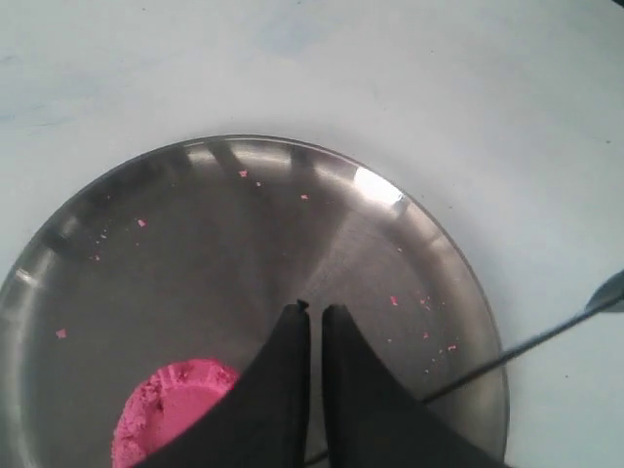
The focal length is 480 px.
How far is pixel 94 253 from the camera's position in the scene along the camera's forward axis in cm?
26.6

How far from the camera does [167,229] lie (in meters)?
0.284

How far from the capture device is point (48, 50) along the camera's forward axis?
1.111 feet

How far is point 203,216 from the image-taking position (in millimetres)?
292

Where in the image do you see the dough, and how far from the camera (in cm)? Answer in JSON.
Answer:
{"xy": [161, 410], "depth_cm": 21.4}

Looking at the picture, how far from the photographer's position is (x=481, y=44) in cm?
43.8

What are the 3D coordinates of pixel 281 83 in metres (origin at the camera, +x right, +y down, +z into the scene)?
(-0.022, -0.098, 0.366)

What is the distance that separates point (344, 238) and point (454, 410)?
115mm

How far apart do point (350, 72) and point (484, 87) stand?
116mm

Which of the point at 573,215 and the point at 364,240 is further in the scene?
the point at 573,215

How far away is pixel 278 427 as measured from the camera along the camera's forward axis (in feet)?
0.222

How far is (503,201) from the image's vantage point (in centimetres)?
34.4

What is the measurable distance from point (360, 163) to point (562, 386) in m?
0.179

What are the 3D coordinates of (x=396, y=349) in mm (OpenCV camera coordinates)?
(48, 78, 273)

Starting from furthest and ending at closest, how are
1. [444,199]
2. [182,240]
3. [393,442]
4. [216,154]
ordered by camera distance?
[444,199] → [216,154] → [182,240] → [393,442]

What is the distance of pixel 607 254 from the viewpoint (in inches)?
13.20

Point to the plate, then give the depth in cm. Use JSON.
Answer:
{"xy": [194, 225], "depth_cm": 28.8}

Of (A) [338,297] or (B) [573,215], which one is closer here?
(A) [338,297]

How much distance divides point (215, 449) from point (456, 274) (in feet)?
0.830
